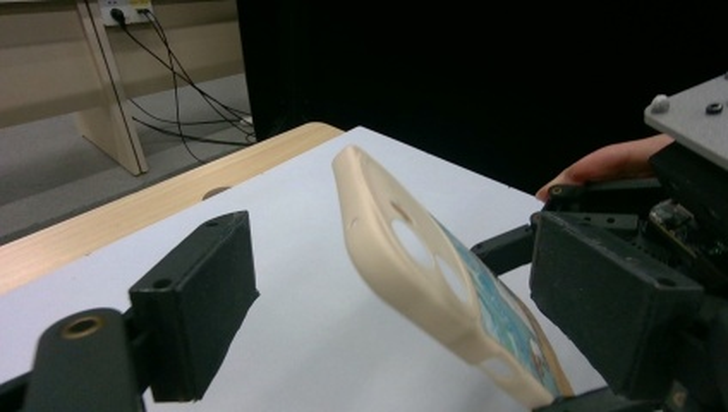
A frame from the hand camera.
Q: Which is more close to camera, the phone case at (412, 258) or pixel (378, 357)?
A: The phone case at (412, 258).
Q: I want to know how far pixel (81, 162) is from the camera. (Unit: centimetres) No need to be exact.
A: 168 centimetres.
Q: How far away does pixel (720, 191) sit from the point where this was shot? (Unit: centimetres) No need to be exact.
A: 13 centimetres.
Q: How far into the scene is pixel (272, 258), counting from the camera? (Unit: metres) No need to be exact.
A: 0.35 metres.
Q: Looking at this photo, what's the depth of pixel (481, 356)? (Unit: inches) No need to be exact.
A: 5 inches.
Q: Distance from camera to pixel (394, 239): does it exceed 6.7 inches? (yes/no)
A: No.
